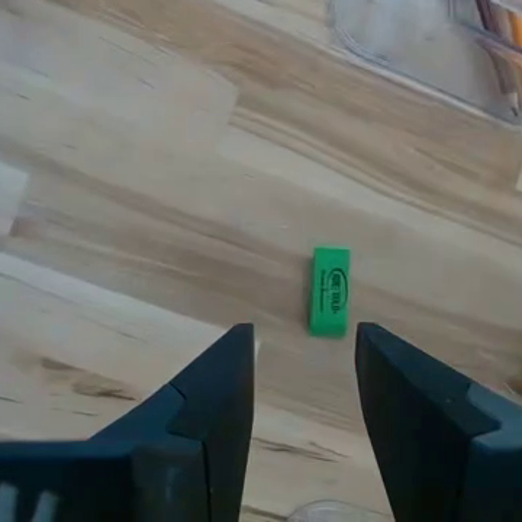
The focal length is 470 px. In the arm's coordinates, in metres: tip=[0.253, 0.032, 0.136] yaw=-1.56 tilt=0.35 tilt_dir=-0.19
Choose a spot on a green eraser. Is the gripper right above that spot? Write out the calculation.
Green eraser: pixel (331, 290)
Where the gripper would land: (267, 292)
Error right in the image ≈ 0.035 m
Error up in the image ≈ 0.001 m
Image right, in the arm's axes = (cos(yaw), sin(yaw)) = (cos(-1.56), sin(-1.56)) = (0.011, -1.000)
Image up, in the arm's axes = (-sin(yaw), cos(yaw)) = (1.000, 0.011)
Move = error right × image right + error up × image up = 0.035 × (0.011, -1.000) + 0.001 × (1.000, 0.011) = (0.001, -0.035) m
New position = tip + move = (0.253, 0.032) + (0.001, -0.035) = (0.254, -0.003) m
Length of the move = √(0.001² + (-0.035)²) = 0.035 m
Lined up (within 0.02 m)? 0.035 ≥ 0.02, so no
